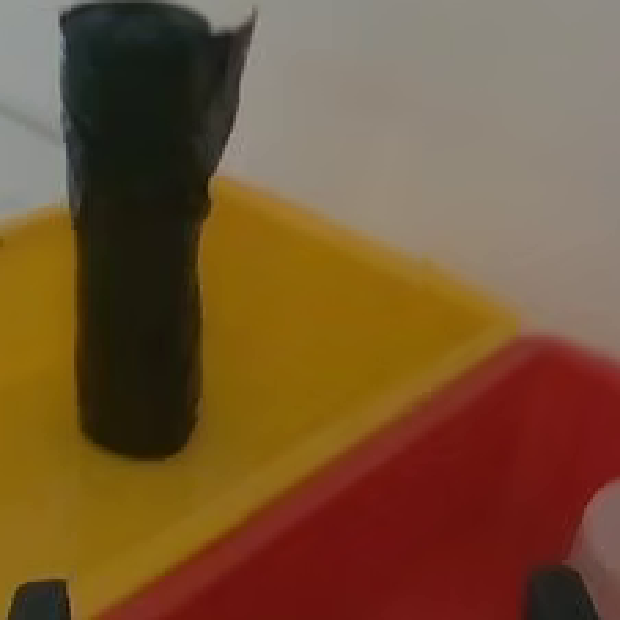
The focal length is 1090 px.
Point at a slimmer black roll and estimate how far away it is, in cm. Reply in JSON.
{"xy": [152, 75], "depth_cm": 32.3}
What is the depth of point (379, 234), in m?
0.52
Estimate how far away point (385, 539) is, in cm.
33.3
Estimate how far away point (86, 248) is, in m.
0.36
